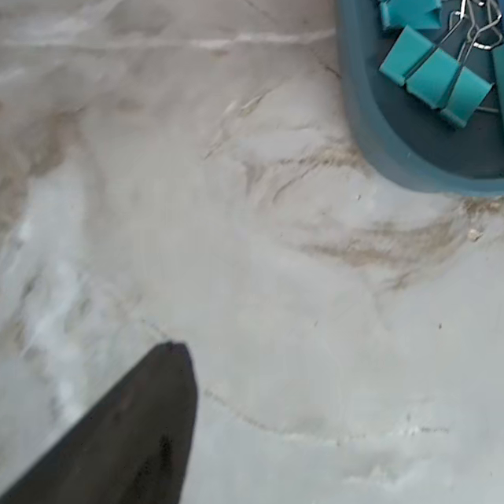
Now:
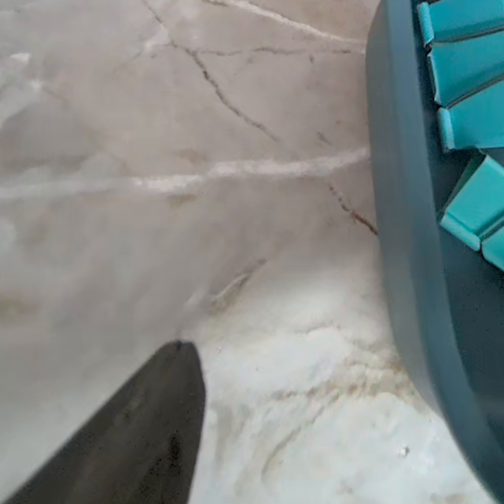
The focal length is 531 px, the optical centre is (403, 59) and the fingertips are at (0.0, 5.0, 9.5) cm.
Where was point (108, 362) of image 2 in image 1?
[183, 136]
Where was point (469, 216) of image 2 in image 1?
[398, 65]
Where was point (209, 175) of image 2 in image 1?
[236, 40]
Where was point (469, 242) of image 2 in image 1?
[398, 81]
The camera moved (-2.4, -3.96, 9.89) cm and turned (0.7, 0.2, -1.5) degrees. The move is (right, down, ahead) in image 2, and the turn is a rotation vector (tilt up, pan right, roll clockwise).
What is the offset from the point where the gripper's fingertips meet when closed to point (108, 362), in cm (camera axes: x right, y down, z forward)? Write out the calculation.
Match in image 1: (183, 136)
Lens distortion: small
With the camera's turn undone = (183, 136) rotated by (-0.7, -0.2, 1.5) degrees = (178, 137)
Disparity in y = 137 − 362 = -225 px
Pixels from centre = 137 − 59 = 78 px
Depth = (focal length × move down − pixels from centre × move ahead) ÷ disparity = (531 × (-3.96) − 78 × 9.89) ÷ (-225) = (-2102.76 − 771.42) ÷ (-225) = -2874.18 ÷ (-225) = 12.8 cm
Right of the camera ≈ -7.1 cm
Down from the camera ≈ 6.8 cm
Offset = (right, down, depth) − fingertips = (-7.1, 6.8, 12.8) − (0.0, 5.0, 9.5) = (-7.1, 1.8, 3.3) cm
Between the fingers? no
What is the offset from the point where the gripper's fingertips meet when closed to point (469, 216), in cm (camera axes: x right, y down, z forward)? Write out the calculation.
Match in image 1: (398, 65)
Lens distortion: small
With the camera's turn undone = (398, 65) rotated by (-0.7, -0.2, 1.5) degrees = (396, 71)
Disparity in y = 71 − 216 = -145 px
Pixels from centre = 71 − 59 = 12 px
Depth = (focal length × move down − pixels from centre × move ahead) ÷ disparity = (531 × (-3.96) − 12 × 9.89) ÷ (-145) = (-2102.76 − 118.68) ÷ (-145) = -2221.44 ÷ (-145) = 15.3 cm
Right of the camera ≈ 1.9 cm
Down from the camera ≈ 4.2 cm
Offset = (right, down, depth) − fingertips = (1.9, 4.2, 15.3) − (0.0, 5.0, 9.5) = (1.9, -0.8, 5.8) cm
Between the fingers? no
